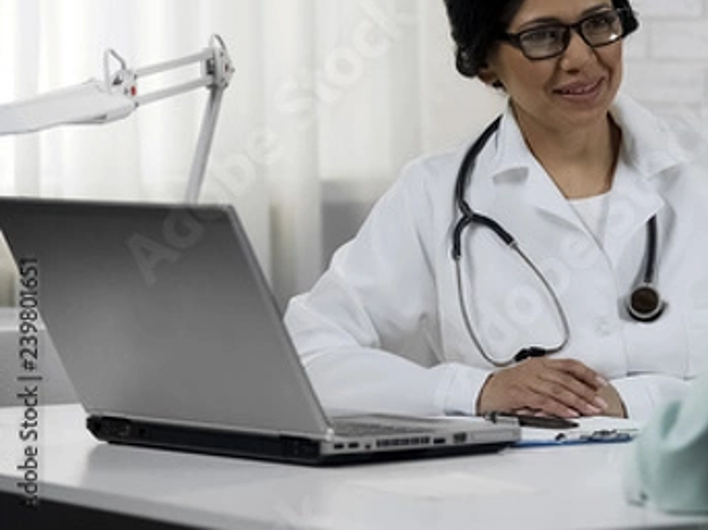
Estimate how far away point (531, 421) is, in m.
2.61
